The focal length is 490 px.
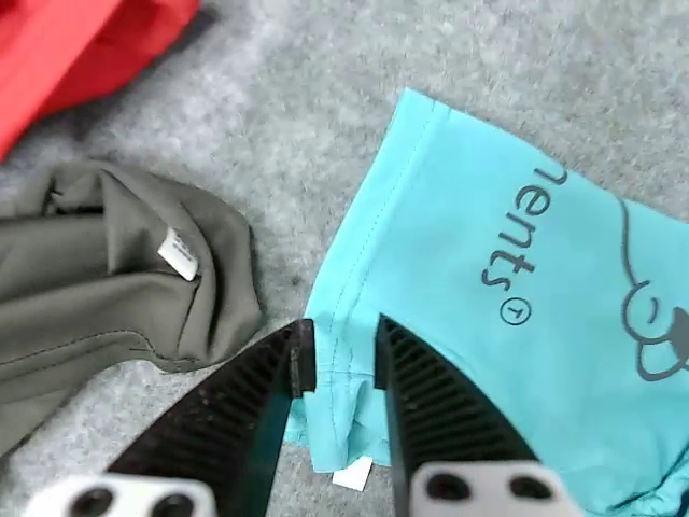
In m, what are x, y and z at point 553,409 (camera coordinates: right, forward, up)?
(0.086, 0.190, -0.061)

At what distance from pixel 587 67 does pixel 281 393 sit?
17.6 centimetres

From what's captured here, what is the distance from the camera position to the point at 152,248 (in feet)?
0.53

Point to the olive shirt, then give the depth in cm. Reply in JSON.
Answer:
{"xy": [97, 290], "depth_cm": 16.2}

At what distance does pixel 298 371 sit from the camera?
0.12 meters

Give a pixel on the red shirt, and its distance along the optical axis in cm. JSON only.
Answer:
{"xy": [76, 42], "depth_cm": 14.1}

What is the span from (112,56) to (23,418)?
13.2 cm

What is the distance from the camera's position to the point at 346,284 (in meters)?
0.18

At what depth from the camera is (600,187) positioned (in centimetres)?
19.5

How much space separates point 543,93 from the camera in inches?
7.60

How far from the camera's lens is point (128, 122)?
0.593ft

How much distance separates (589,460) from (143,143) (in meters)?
0.21

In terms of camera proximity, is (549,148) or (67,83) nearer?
(67,83)

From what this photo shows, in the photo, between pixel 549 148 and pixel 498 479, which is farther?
pixel 549 148

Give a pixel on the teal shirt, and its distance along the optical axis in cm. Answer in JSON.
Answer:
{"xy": [506, 313], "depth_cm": 18.7}

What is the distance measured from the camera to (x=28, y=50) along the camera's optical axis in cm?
14.1

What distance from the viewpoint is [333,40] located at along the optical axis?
18.2cm

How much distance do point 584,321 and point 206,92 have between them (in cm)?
16.8

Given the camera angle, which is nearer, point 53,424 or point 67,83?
point 67,83

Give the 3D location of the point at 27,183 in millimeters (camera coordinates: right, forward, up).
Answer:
(-104, 168, 23)
